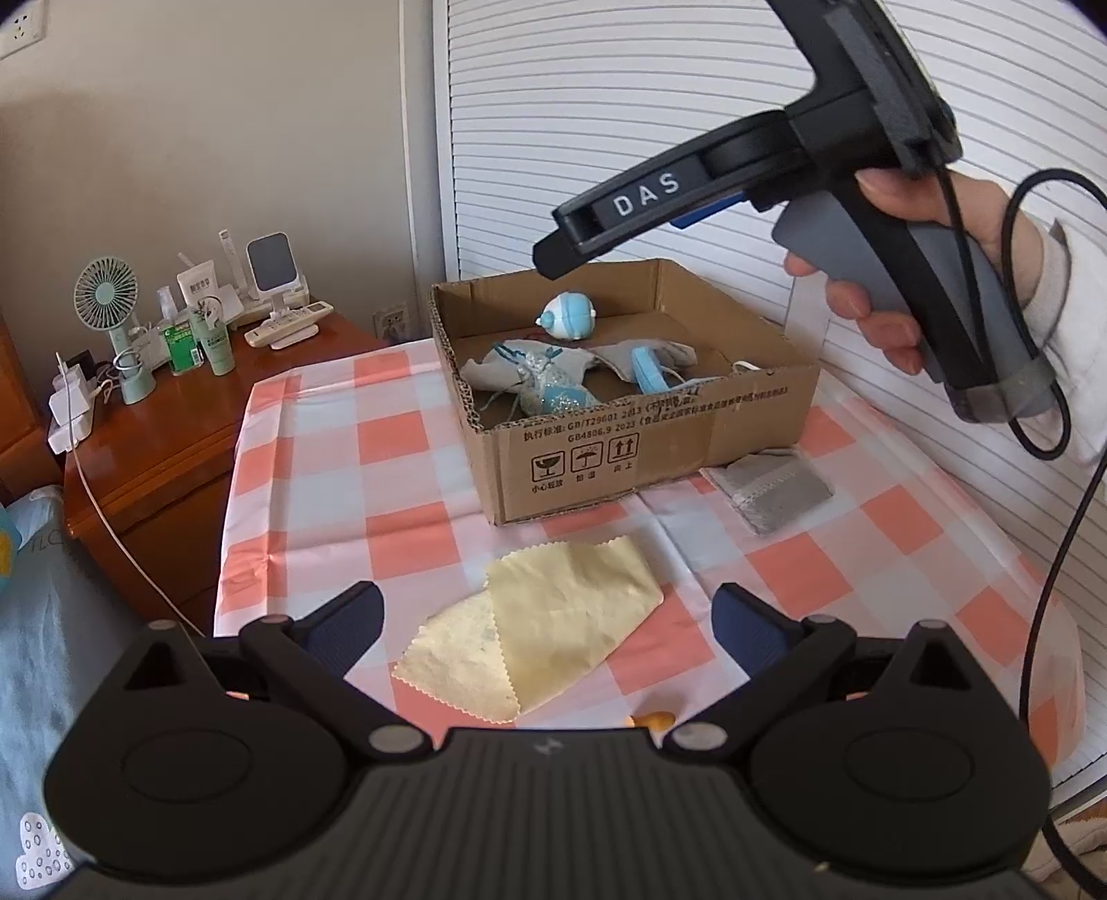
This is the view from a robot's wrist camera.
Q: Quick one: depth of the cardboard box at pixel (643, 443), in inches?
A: 12.1 in
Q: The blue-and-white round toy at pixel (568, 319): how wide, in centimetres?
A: 4.7 cm
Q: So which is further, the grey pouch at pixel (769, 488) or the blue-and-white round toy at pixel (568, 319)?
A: The blue-and-white round toy
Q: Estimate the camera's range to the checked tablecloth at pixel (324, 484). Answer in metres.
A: 0.345 m
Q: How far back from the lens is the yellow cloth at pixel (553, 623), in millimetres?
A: 251 mm
